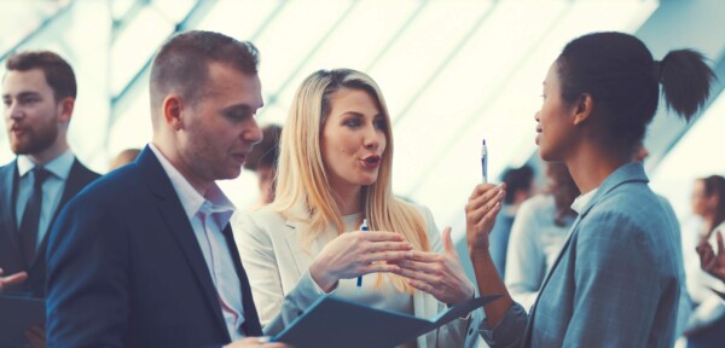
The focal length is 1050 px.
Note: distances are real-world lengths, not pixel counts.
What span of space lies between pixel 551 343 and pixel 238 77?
89 centimetres

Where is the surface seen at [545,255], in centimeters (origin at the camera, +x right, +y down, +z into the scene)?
(80, 36, 462)

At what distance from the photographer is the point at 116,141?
26.5 ft

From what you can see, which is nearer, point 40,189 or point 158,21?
point 40,189

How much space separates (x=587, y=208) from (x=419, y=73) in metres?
7.79

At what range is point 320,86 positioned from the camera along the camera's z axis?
2891mm

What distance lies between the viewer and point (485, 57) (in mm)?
10641

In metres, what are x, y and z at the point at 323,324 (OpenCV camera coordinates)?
(-0.07, 0.27, 1.89)

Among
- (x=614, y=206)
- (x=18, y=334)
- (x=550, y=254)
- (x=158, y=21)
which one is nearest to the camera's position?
(x=614, y=206)

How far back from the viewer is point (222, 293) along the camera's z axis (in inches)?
84.1

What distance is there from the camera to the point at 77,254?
180 cm

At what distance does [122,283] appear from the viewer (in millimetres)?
1833

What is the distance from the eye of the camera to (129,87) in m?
8.02

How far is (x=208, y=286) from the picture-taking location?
196cm

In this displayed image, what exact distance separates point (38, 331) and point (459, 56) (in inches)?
309

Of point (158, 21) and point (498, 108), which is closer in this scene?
point (158, 21)

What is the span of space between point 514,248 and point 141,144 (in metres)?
4.14

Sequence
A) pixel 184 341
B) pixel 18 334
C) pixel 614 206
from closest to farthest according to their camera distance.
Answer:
pixel 184 341 < pixel 614 206 < pixel 18 334

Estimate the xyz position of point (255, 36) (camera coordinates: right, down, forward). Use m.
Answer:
(-0.91, -1.17, 8.98)

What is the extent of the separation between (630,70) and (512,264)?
2.35 metres

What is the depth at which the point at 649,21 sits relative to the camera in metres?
8.62

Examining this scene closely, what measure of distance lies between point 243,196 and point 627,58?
21.5 feet

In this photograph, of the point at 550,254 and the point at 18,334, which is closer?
the point at 18,334
